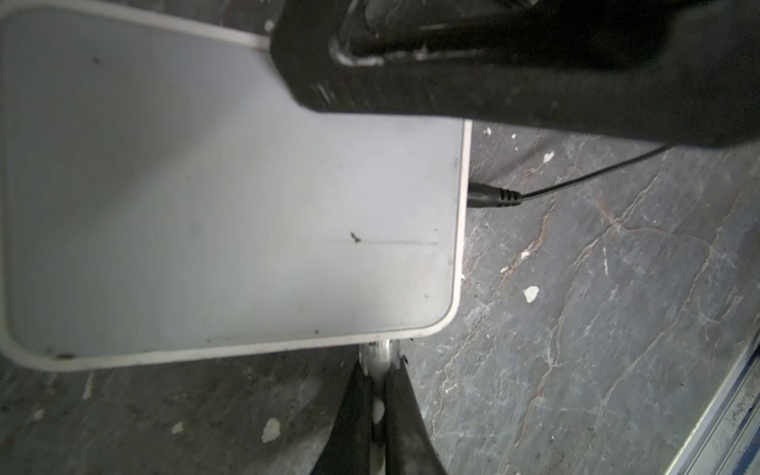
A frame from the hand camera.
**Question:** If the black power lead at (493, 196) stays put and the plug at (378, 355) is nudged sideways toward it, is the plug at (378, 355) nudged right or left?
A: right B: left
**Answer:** A

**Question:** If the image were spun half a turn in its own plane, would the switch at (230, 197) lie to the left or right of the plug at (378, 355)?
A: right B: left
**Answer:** A

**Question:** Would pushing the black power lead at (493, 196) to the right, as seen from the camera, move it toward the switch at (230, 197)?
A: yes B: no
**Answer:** B

